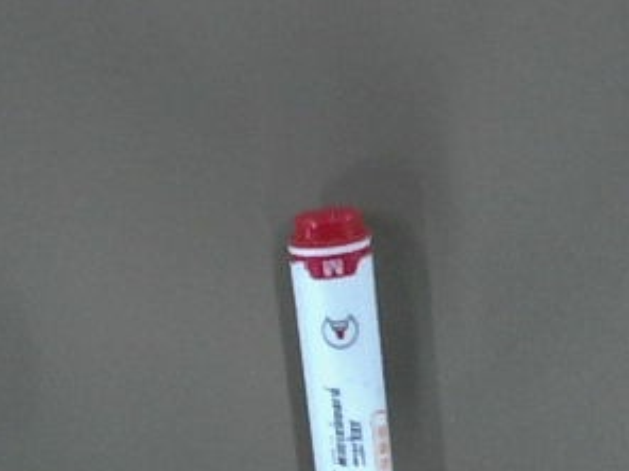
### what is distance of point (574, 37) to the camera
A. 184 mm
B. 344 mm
A

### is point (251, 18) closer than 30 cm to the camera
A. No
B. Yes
B

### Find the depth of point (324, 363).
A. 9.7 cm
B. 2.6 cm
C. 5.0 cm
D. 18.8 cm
D

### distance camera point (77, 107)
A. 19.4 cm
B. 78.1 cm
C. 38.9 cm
A

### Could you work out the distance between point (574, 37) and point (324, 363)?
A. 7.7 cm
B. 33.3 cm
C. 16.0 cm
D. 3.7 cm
A

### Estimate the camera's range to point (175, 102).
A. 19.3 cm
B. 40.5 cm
A

